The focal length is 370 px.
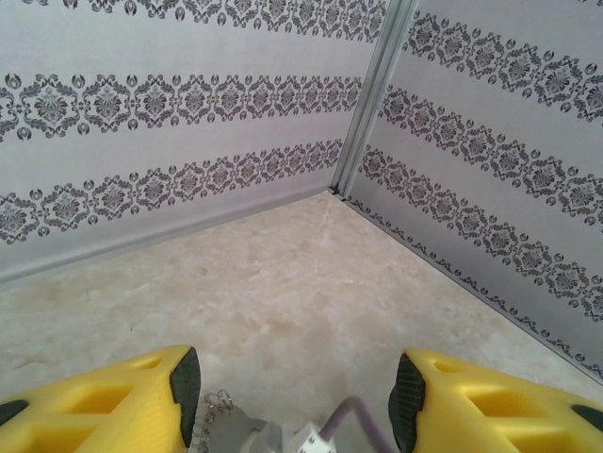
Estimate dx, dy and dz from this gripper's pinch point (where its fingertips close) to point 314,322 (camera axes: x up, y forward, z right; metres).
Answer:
(-0.093, 0.418, 0.025)

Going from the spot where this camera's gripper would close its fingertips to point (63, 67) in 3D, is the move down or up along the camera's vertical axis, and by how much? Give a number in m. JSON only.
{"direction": "up", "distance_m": 0.206}

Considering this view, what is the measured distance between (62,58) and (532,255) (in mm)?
742

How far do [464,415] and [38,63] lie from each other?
1.541ft

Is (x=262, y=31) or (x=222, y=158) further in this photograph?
(x=222, y=158)

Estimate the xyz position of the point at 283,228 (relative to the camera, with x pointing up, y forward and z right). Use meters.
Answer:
(0.001, 0.671, -0.022)

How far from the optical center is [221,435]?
1.181 feet

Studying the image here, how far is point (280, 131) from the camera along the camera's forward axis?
673mm

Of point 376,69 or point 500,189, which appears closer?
point 500,189

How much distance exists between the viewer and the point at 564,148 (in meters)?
0.570

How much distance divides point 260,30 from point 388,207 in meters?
0.460

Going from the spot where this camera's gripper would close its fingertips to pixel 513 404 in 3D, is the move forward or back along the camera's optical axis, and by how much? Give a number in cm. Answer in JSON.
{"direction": "back", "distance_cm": 2.4}

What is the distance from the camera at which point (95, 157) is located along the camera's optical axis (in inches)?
18.30

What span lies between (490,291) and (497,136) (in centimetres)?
29.1

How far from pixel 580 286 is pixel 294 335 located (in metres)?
0.487

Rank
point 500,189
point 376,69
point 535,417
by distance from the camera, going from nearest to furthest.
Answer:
point 535,417 → point 500,189 → point 376,69

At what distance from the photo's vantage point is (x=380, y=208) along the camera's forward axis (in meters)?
0.845

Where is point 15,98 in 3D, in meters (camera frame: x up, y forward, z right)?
(0.134, 0.375, -0.287)

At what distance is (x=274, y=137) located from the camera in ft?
2.201

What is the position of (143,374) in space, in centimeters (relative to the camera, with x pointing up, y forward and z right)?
(-2.9, 7.5, -3.1)

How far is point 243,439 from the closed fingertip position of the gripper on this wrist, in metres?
0.311

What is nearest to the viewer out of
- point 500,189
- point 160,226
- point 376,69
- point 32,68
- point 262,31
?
point 32,68

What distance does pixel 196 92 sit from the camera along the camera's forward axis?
512 millimetres

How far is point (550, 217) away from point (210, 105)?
1.884 feet

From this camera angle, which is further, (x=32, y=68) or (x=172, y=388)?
(x=32, y=68)

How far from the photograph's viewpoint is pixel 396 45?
0.704m

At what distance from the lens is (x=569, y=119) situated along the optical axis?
555 millimetres
